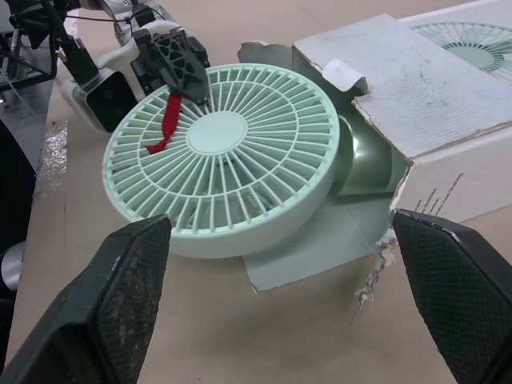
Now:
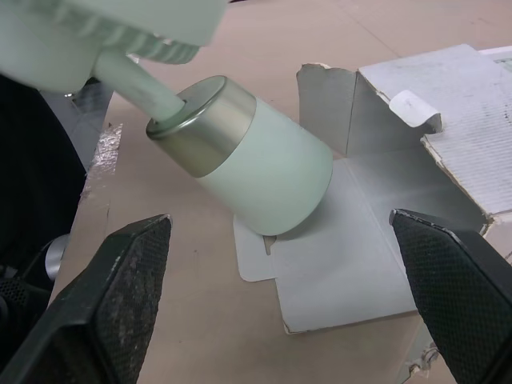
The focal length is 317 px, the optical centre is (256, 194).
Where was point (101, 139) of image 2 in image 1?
[46, 139]
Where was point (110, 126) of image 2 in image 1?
[54, 125]
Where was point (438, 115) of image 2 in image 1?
[364, 79]
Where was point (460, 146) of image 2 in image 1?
[384, 104]
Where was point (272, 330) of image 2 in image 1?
[241, 292]
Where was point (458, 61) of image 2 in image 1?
[379, 29]
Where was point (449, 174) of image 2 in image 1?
[376, 129]
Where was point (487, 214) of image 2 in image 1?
[408, 159]
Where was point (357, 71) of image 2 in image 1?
[292, 46]
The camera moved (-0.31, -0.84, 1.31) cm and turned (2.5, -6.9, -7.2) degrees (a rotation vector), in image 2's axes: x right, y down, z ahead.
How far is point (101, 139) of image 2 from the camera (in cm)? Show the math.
Same point in image 1: (46, 139)
Lens distortion: small
Corrected for the turn = (46, 139) rotated by (-2.5, 6.9, 7.2) degrees = (105, 135)
Shift in x = 105 − 101 = 4 px, too small to triangulate
Depth by eye ≈ 34.6 cm
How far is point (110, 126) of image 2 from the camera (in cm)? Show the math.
Same point in image 1: (54, 125)
Lens distortion: small
Corrected for the turn = (54, 125) rotated by (-2.5, 6.9, 7.2) degrees = (114, 123)
Shift in x = 114 − 110 = 4 px, too small to triangulate
Depth by eye ≈ 36.3 cm
